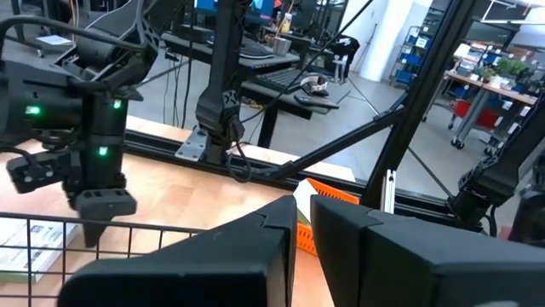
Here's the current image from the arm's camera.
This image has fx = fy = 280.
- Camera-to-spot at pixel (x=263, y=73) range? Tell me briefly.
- About 1174 mm.
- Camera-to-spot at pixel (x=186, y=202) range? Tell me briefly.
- About 495 mm.
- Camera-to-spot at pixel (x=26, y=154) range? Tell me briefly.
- About 296 mm.
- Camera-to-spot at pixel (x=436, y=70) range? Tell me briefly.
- About 490 mm.
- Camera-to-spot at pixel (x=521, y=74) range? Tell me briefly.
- About 3704 mm.
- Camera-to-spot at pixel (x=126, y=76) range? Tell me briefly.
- About 311 mm.
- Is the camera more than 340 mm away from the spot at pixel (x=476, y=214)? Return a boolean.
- True
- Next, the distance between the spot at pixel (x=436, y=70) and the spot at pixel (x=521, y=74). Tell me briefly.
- 4540 mm or so.
